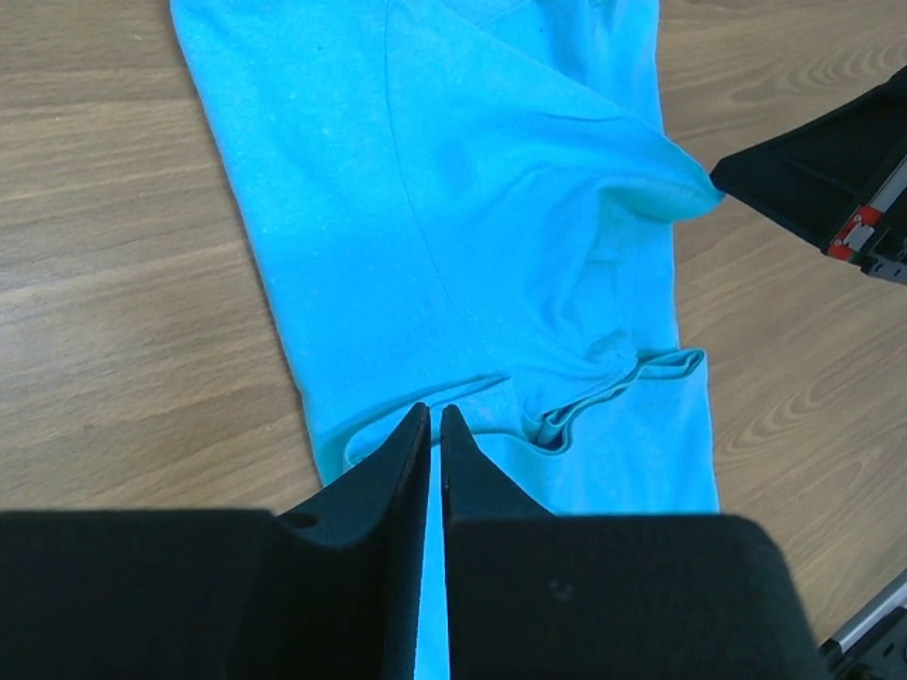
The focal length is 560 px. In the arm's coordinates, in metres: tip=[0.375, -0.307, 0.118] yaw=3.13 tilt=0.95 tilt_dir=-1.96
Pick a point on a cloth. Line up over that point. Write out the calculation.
Cloth: pixel (461, 183)
Where the gripper would land: (340, 388)
Gap right in the image ~ 0.055 m
Gap up in the image ~ 0.091 m
Image right, in the arm's axes = (cos(yaw), sin(yaw)) = (cos(3.13), sin(3.13)) = (-1.000, 0.012)
Image up, in the arm's axes = (-sin(yaw), cos(yaw)) = (-0.012, -1.000)
Move = gap right * image right + gap up * image up = 0.055 * (-1.000, 0.012) + 0.091 * (-0.012, -1.000) = (-0.056, -0.090) m
Target = tip + move = (0.375, -0.307) + (-0.056, -0.090) = (0.319, -0.397) m
Length of the move = sqrt((-0.056)**2 + (-0.090)**2) = 0.106 m
Lined up to begin with (within 0.02 m)? 0.106 >= 0.02, so no
